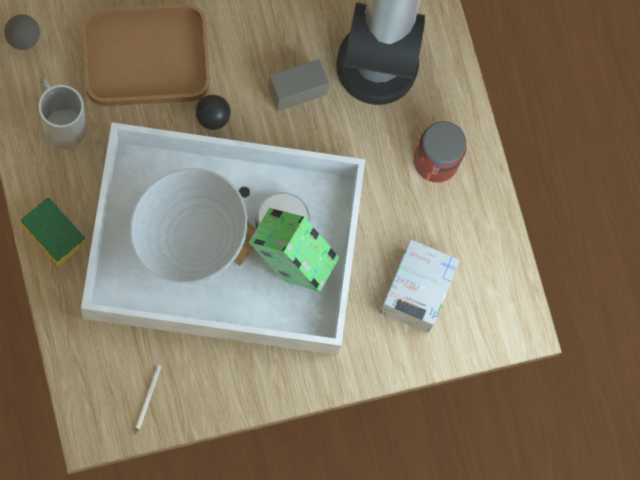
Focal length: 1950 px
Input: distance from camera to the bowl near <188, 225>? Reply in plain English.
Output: The bowl near <188, 225> appears at a camera distance of 3.04m.
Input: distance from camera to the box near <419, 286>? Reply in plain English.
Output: The box near <419, 286> appears at a camera distance of 3.02m.
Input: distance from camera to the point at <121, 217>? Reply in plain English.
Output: The point at <121, 217> appears at a camera distance of 3.08m.
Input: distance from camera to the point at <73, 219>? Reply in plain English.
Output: The point at <73, 219> appears at a camera distance of 3.08m.
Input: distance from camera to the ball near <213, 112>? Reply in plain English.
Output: The ball near <213, 112> appears at a camera distance of 3.08m.
